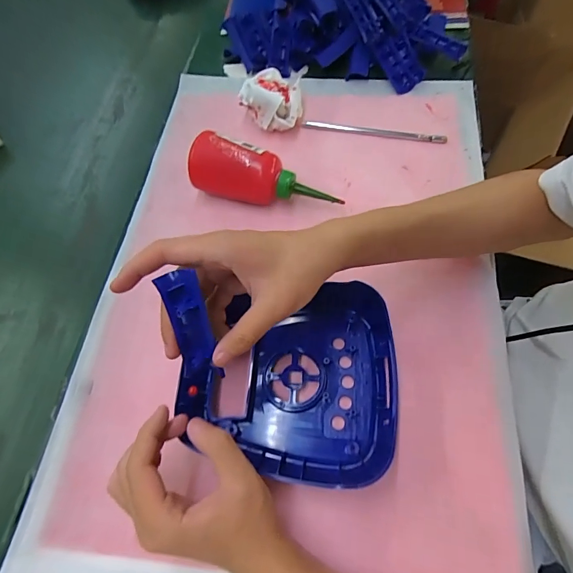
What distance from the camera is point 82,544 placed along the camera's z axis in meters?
0.311

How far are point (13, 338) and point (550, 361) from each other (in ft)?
1.825

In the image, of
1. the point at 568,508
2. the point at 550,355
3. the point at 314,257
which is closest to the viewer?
the point at 314,257

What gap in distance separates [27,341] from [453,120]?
556mm

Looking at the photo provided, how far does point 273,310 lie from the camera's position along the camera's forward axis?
268mm

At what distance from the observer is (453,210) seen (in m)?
0.325

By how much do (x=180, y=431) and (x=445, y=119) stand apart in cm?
46.9

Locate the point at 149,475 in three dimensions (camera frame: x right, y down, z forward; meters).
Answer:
(-0.085, 0.118, 0.244)

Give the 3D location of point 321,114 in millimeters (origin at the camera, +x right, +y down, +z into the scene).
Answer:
(44, -218, 495)

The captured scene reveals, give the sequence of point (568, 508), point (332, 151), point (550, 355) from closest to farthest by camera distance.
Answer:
point (568, 508), point (550, 355), point (332, 151)

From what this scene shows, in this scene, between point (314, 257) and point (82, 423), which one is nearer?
point (314, 257)

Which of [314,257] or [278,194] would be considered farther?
[278,194]

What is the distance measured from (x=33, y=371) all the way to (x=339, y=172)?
1.297ft

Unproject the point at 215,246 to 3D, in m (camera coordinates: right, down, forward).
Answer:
(-0.046, -0.026, 0.255)

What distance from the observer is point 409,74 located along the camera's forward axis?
20.63 inches

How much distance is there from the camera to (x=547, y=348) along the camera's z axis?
0.410 m

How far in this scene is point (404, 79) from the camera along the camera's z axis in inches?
20.54

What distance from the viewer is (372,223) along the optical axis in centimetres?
30.2

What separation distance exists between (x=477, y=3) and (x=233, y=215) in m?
1.563

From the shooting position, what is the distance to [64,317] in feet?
1.394

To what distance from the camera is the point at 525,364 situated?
16.22 inches

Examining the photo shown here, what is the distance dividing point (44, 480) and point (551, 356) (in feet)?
1.626

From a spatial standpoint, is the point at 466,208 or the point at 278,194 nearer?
the point at 466,208
